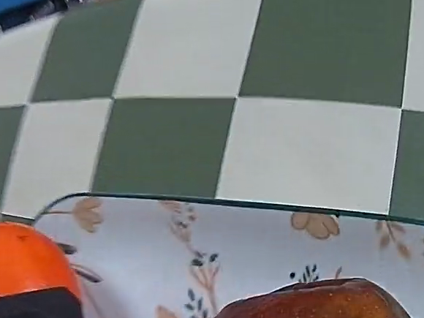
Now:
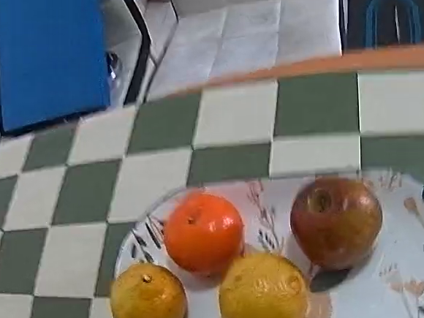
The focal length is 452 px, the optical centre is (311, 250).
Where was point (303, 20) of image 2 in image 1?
out of view
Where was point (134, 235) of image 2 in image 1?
hidden
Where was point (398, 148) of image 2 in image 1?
out of view
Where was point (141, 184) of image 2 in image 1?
[44, 155]
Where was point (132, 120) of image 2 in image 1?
[49, 41]
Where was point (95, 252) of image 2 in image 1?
out of view
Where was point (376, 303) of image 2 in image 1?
out of view
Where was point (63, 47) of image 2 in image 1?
out of view
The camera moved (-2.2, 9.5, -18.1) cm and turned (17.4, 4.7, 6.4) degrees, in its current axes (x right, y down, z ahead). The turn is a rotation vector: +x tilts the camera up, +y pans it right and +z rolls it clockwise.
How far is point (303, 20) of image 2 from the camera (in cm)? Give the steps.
Match in image 1: out of view, so can't triangulate
Depth by eye: about 88.2 cm
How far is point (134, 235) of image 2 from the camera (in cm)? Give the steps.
Match in image 1: hidden, so can't triangulate
Depth by eye: about 35.5 cm
